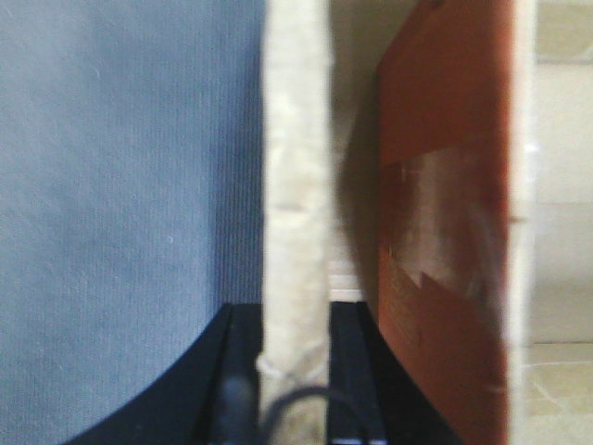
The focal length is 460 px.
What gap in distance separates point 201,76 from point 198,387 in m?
0.202

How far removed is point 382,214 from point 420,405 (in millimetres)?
158

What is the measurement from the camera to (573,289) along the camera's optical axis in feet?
0.801

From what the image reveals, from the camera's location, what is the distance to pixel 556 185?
0.240m

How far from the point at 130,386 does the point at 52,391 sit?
1.56 inches

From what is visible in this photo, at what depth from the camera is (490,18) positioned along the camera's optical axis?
0.096 metres

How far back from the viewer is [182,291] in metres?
0.250

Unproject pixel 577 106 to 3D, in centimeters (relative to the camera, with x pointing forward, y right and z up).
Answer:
(23.7, 15.0, 5.0)

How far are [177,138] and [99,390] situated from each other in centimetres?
14.1

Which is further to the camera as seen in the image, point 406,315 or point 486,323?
point 406,315

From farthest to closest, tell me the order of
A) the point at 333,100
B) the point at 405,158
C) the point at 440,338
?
the point at 333,100, the point at 405,158, the point at 440,338

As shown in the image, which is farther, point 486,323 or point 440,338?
point 440,338

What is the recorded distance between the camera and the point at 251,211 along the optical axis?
24.8cm

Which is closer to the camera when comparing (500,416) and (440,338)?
(500,416)

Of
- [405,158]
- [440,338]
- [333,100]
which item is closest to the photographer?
[440,338]

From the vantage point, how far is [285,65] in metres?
0.074

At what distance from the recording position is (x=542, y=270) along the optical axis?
0.244 meters

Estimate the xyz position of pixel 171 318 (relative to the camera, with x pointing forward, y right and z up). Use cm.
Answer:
(25.0, -6.2, -6.3)

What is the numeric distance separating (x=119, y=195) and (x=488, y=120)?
0.202m

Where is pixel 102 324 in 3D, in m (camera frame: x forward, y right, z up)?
(0.247, -0.098, -0.065)

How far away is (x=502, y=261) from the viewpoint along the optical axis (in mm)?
91

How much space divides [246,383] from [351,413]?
0.021 metres

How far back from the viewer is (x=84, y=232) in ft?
0.809
